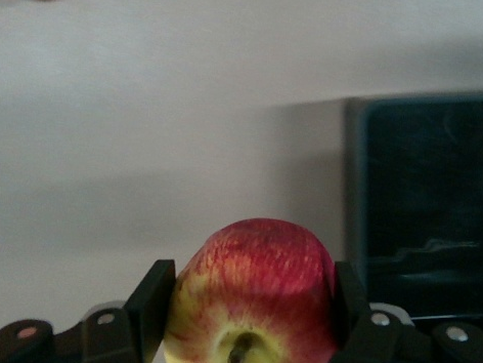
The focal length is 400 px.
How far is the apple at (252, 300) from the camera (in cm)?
13.7
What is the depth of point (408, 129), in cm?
34.9
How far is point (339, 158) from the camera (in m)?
0.354
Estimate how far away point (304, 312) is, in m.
0.126
